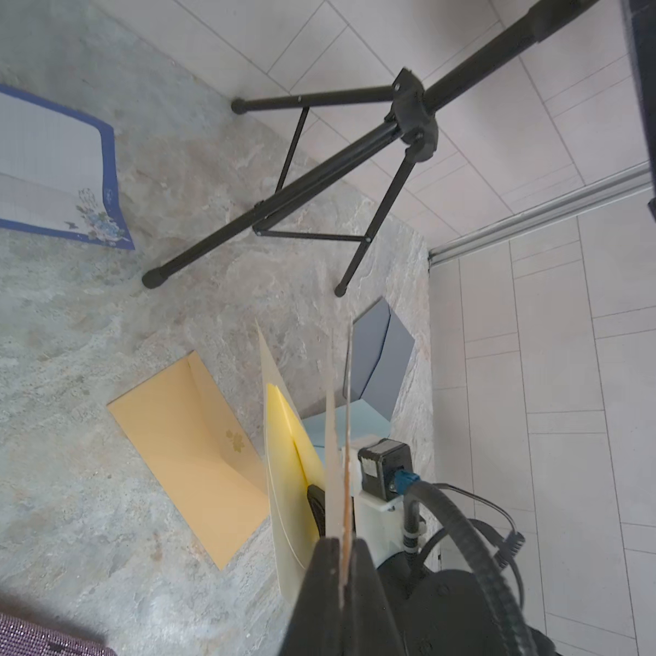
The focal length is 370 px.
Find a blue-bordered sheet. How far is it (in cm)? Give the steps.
Location: (33, 164)
Edge pixels: (35, 233), (58, 104)
Apparent size = sqrt((58 - 35)^2 + (233 - 104)^2) = 131 px
Actual size: about 12.9 cm
Distance = focal length * actual size / apparent size = 370 * 12.9 / 131 = 36.4 cm
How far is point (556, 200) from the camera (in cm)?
72.9
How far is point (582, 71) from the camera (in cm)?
48.6
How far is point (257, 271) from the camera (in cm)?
51.9
